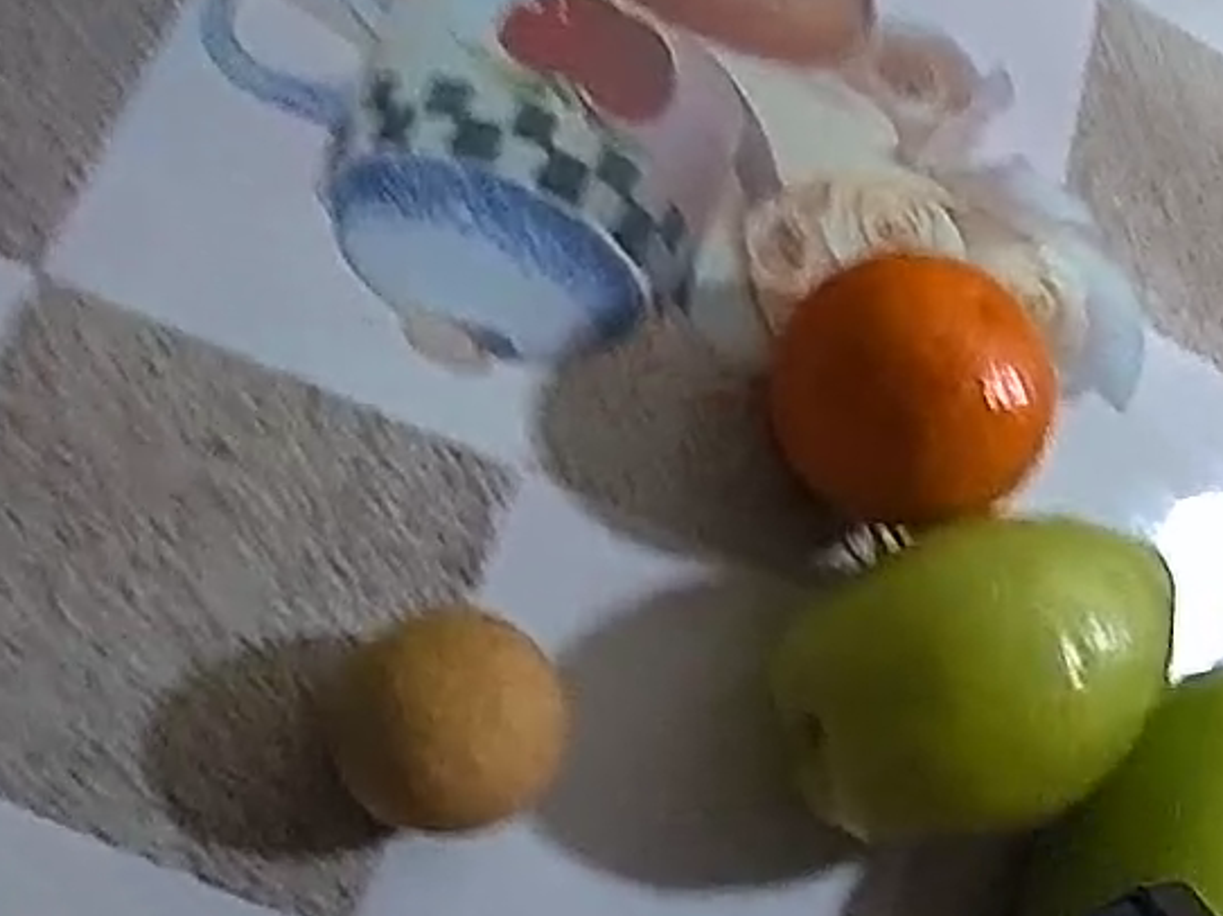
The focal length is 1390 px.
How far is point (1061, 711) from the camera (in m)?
0.14
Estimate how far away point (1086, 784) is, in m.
0.15
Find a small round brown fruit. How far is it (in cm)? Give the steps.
Pixel: (452, 716)
Opposite edges: (335, 758), (559, 683)
Size in the image = sqrt((559 - 335)^2 + (758 - 683)^2) = 236 px
Real size: about 2.5 cm
Distance = focal length * real size / size in the image = 1390 * 2.5 / 236 = 14.7 cm
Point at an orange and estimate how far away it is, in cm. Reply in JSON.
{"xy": [917, 389], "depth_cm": 15.6}
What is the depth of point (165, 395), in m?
0.17
